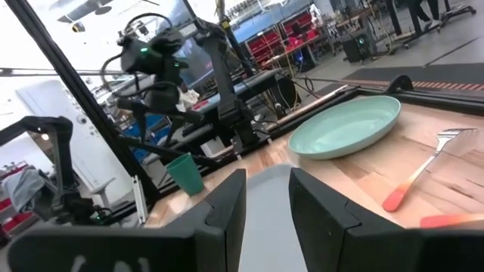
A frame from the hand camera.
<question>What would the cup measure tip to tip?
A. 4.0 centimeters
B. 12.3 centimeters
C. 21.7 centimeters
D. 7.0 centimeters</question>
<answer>B</answer>
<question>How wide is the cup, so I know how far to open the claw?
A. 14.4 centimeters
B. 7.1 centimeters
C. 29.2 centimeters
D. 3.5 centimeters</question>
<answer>B</answer>
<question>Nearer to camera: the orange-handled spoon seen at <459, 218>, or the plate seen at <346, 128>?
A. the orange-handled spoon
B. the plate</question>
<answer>A</answer>
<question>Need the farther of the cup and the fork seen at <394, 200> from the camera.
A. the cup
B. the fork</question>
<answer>A</answer>
